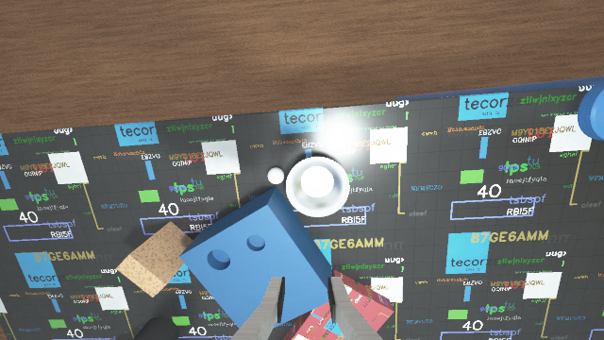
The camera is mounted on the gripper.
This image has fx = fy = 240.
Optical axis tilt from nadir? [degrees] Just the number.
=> 15
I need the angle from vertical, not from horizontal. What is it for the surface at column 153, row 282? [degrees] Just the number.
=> 89
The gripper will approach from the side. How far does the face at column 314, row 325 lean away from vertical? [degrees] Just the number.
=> 90
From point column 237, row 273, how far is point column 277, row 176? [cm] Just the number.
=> 15.2
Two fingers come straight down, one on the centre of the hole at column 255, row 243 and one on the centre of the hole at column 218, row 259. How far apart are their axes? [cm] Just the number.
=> 6.2
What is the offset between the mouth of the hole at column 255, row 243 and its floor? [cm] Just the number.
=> 1.0
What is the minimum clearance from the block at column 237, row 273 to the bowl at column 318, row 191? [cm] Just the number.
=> 1.3
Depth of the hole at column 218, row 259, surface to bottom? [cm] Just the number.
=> 1.8
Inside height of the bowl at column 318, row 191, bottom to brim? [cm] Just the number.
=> 2.8
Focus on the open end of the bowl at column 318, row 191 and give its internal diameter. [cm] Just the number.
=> 9.2
